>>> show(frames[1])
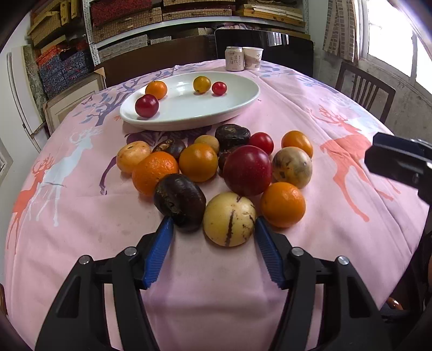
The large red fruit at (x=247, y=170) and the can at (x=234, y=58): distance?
About 51 centimeters
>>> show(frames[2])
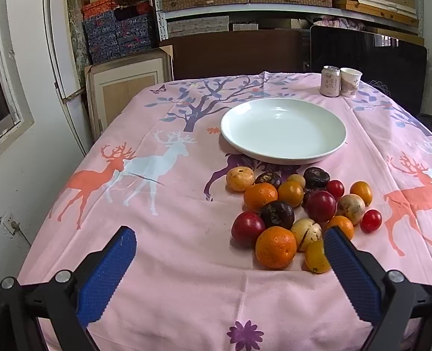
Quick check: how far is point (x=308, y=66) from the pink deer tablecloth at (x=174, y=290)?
About 143 centimeters
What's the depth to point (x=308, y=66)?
About 123 centimeters
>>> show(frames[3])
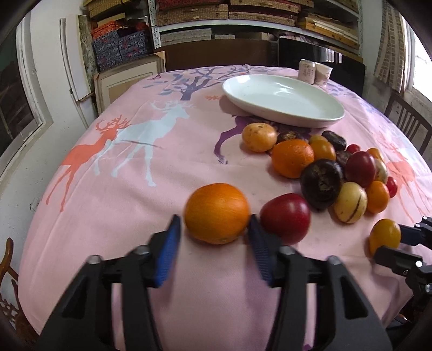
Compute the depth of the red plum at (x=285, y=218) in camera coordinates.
About 10 centimeters
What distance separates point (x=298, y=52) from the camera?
About 190 centimeters
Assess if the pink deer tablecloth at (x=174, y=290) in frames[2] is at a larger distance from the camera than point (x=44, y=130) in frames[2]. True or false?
False
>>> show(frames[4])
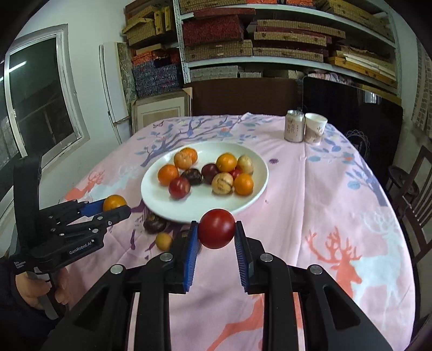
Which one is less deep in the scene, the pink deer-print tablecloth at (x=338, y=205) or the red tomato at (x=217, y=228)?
The red tomato
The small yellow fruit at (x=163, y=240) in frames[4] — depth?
About 23 centimeters
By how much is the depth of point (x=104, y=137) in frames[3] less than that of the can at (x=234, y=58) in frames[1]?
20 centimeters
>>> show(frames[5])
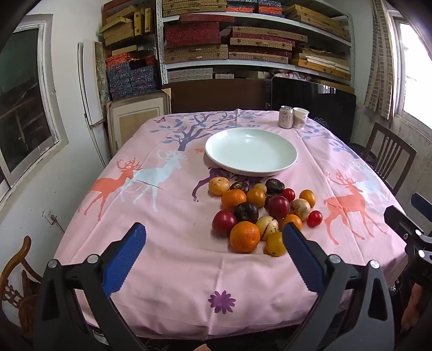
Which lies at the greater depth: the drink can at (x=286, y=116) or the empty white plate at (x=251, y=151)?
The drink can
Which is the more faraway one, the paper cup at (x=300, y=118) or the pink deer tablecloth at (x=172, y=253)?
The paper cup
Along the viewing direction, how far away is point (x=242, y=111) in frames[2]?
About 51 centimeters
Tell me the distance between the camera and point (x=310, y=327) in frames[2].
About 17 centimeters
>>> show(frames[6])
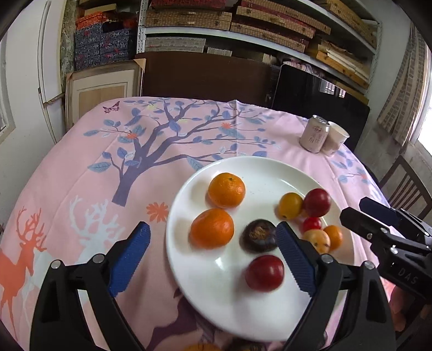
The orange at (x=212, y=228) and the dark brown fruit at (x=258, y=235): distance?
About 6 centimeters
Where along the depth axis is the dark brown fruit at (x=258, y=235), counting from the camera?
About 18 centimeters
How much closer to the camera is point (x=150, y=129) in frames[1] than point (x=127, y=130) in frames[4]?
125 centimeters
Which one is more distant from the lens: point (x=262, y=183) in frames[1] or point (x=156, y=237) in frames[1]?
Point (x=262, y=183) in frames[1]
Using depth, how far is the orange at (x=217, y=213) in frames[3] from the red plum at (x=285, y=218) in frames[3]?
About 4 centimeters
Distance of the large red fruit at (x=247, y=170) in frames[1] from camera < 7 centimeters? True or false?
False
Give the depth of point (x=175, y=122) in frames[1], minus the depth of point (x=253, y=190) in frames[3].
3 centimeters
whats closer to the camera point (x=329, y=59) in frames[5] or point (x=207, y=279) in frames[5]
Point (x=207, y=279) in frames[5]
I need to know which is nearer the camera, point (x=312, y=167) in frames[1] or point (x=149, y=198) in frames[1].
Point (x=312, y=167) in frames[1]
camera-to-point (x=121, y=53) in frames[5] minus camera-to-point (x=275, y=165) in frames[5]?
About 67 centimeters
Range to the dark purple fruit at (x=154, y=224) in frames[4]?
About 25 centimeters
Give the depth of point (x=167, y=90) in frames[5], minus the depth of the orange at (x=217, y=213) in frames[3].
113 centimeters
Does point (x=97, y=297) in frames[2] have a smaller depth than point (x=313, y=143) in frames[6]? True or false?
True
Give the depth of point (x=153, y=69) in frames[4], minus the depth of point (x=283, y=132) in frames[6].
77 centimeters
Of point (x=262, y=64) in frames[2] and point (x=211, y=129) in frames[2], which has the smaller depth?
Point (x=211, y=129) in frames[2]
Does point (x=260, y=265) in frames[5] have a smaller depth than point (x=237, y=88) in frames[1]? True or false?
True
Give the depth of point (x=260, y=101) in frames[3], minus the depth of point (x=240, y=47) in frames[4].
-59 centimeters
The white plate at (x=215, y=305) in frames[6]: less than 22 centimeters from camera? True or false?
True
